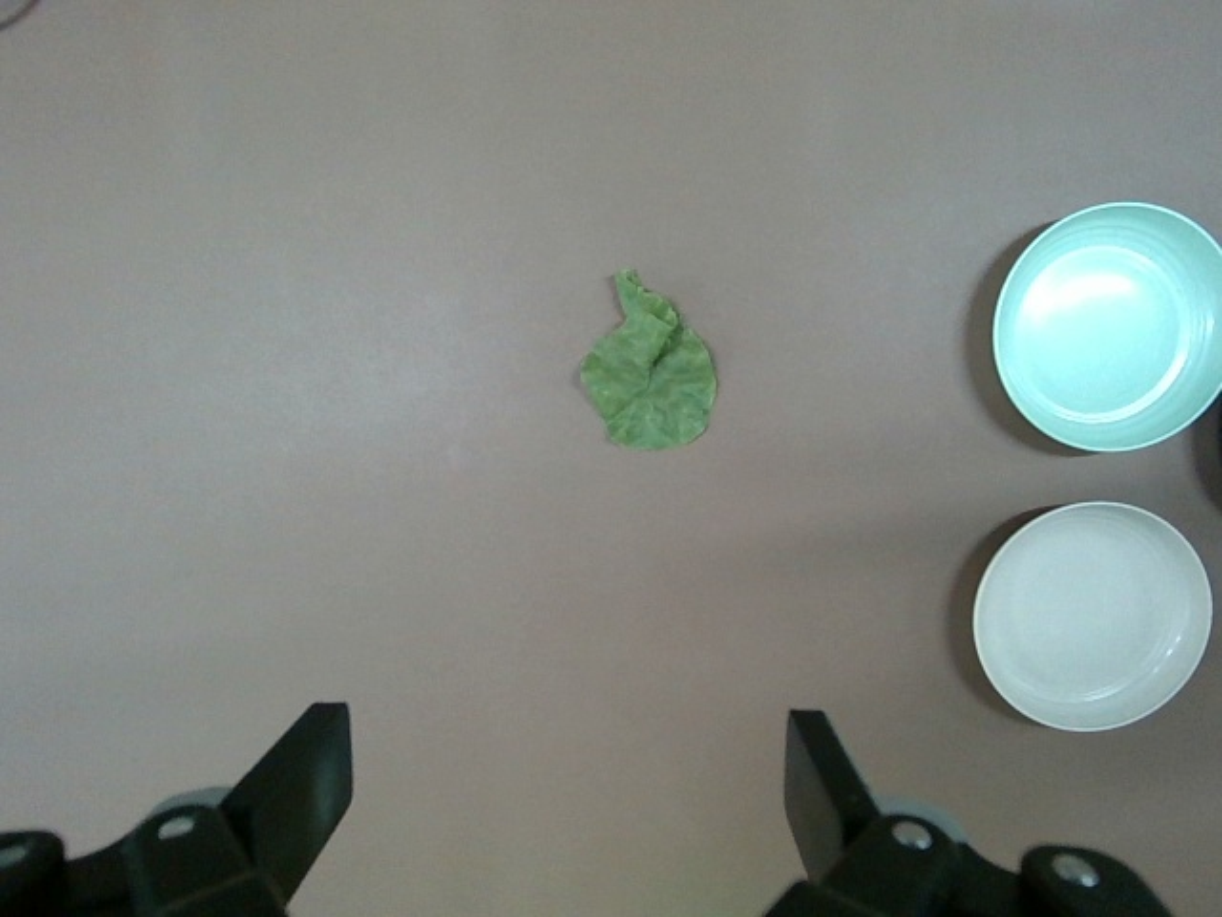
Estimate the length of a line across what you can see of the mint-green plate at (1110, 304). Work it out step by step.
True size ≈ 19.7 cm
Opposite edges: (1107, 205), (1107, 449)
Apparent size = 449 − 205 = 244 px
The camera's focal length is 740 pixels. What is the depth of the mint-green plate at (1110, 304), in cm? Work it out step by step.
Depth = focal length × true size ÷ apparent size = 740 × 19.7 ÷ 244 = 59.7 cm
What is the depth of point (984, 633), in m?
0.62
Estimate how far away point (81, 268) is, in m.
0.62
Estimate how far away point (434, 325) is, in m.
0.62
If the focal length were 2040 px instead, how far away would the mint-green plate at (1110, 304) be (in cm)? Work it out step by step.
Depth = focal length × true size ÷ apparent size = 2040 × 19.7 ÷ 244 = 164.7 cm
